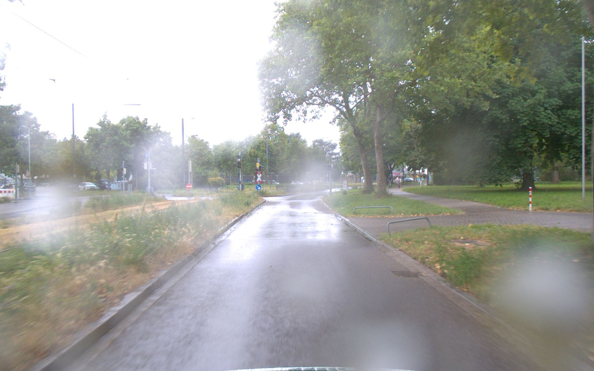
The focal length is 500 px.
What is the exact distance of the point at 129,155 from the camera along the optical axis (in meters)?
63.2

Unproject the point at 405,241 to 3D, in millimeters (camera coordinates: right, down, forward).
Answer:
(2525, 1383, 12183)

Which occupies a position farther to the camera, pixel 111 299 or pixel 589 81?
pixel 589 81

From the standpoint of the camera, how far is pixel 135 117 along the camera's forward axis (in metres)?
76.4

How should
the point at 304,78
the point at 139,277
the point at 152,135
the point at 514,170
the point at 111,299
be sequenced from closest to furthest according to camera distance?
the point at 111,299
the point at 139,277
the point at 304,78
the point at 514,170
the point at 152,135

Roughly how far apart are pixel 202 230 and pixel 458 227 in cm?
747

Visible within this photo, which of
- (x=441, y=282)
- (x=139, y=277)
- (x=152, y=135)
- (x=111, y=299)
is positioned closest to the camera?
(x=111, y=299)

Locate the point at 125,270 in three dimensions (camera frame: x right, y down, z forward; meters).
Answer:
(-2.55, 1.21, 7.23)

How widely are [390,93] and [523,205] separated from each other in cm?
934

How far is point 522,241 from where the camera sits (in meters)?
8.93

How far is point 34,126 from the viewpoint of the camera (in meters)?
55.9

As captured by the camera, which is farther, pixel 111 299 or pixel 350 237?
pixel 350 237

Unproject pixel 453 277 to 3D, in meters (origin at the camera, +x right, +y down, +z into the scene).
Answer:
(2.36, 1.40, 7.76)

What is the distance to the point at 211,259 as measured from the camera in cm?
973

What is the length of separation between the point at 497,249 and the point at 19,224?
1722 cm

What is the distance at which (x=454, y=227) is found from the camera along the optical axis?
1470 centimetres

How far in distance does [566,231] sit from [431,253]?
391 centimetres

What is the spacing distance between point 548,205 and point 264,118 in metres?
22.2

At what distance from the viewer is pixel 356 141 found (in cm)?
4060

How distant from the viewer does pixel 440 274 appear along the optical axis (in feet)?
27.4

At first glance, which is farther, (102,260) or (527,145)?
(527,145)

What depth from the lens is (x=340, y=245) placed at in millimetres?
12111

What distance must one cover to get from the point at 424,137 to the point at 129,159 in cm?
3859
